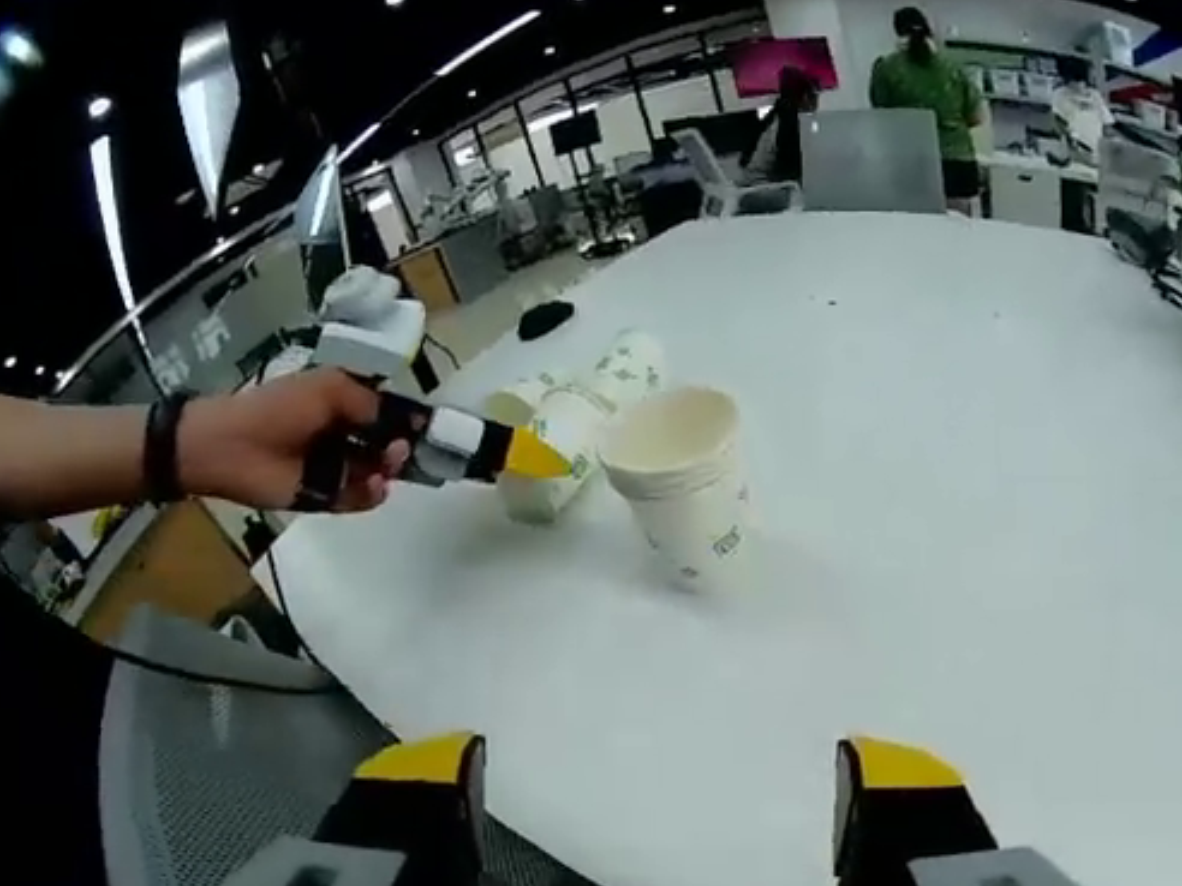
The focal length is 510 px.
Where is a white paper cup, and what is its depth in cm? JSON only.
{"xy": [666, 452], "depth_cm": 23.0}
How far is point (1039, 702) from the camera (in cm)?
17.8
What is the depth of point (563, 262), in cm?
442.2
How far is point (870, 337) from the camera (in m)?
0.475
